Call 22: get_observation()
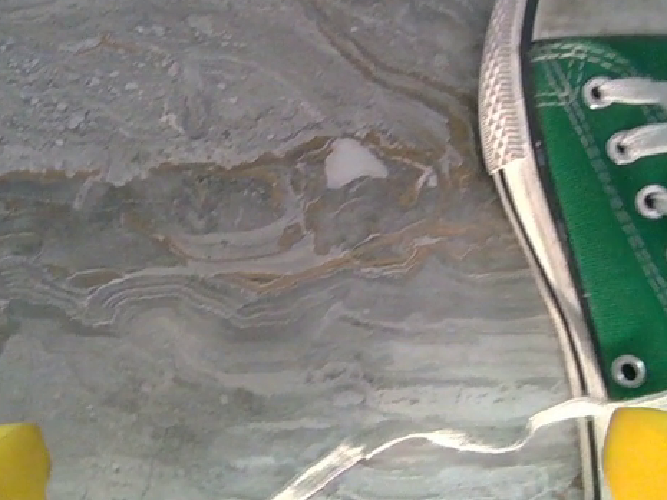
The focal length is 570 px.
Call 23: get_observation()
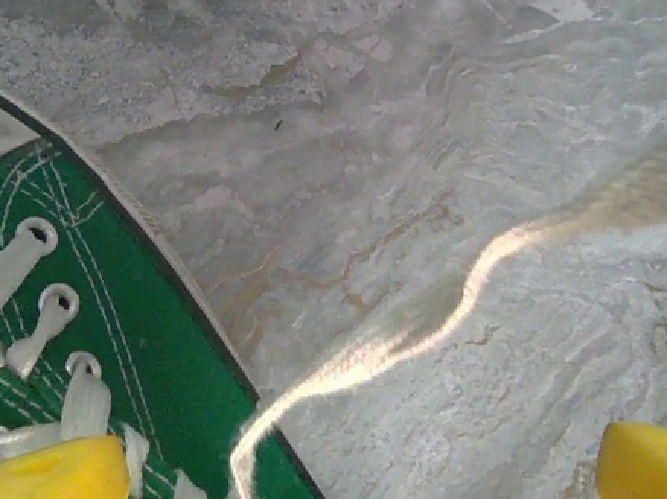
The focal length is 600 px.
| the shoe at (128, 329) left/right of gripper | left |
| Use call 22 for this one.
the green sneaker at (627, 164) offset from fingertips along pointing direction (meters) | 0.09 |
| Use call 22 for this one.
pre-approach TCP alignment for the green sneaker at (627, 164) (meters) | 0.09 to the right, 0.02 up |
